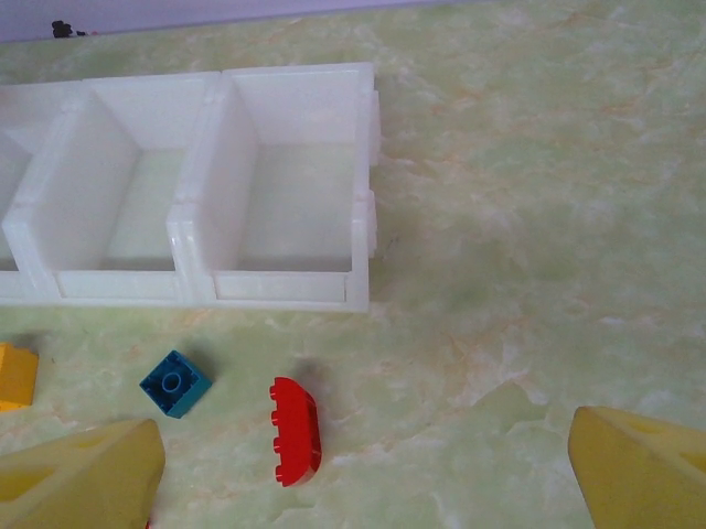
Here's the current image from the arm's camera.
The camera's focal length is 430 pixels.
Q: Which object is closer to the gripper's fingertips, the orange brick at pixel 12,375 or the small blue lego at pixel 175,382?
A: the small blue lego
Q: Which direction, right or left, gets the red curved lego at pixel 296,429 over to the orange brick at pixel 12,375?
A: left
